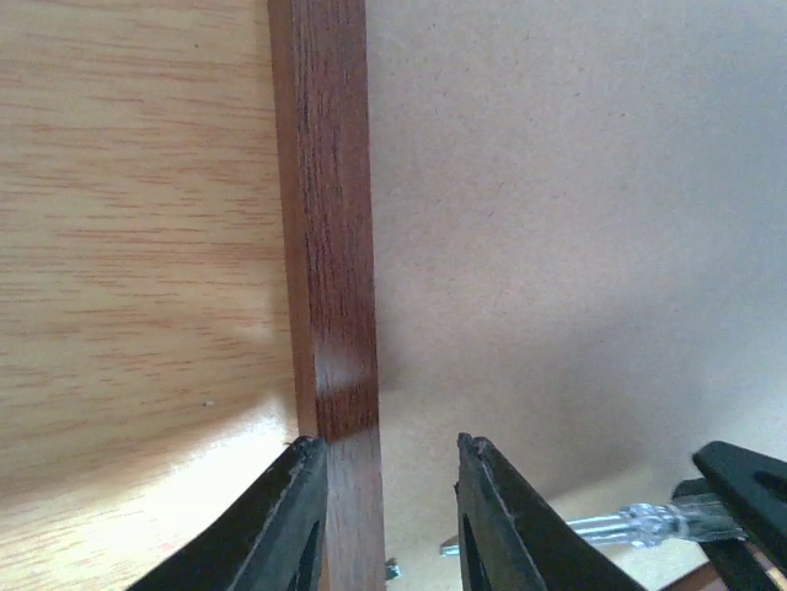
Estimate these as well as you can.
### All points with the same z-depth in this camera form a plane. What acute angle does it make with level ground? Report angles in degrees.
28

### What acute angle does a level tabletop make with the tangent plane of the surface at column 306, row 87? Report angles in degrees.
3

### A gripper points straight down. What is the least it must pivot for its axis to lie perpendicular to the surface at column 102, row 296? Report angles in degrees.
0

